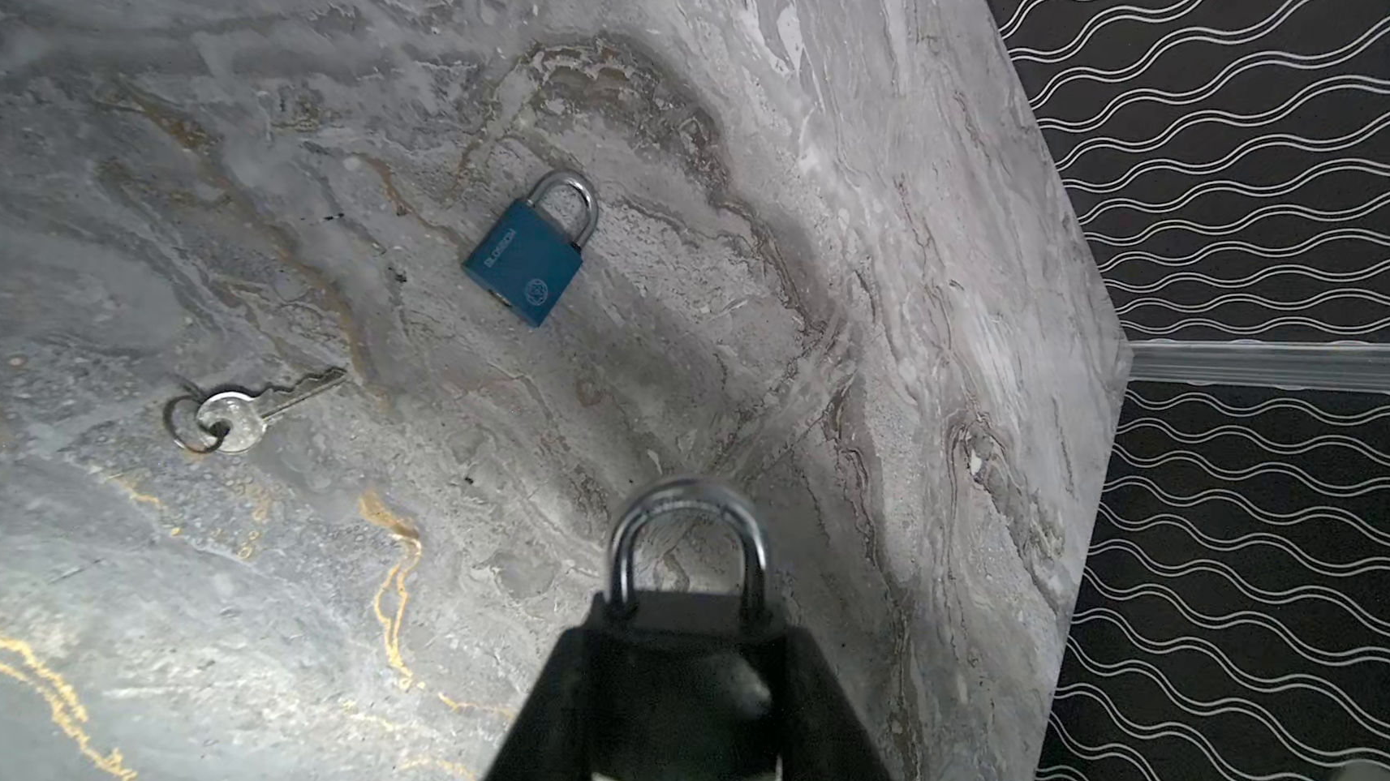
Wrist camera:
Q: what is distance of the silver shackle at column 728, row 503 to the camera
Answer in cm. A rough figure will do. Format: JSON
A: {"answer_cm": 8}
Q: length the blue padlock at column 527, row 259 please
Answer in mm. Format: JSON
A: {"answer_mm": 63}
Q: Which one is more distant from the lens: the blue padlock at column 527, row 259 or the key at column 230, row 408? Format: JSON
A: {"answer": "blue padlock"}
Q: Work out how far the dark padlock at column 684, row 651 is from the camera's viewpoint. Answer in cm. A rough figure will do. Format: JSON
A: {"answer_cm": 8}
